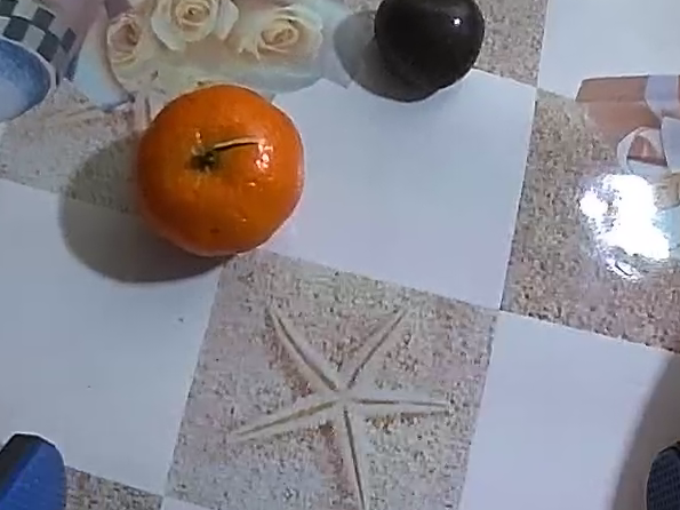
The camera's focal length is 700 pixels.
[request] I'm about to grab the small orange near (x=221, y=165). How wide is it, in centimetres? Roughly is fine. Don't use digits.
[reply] four centimetres
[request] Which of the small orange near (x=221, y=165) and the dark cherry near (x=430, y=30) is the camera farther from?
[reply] the dark cherry
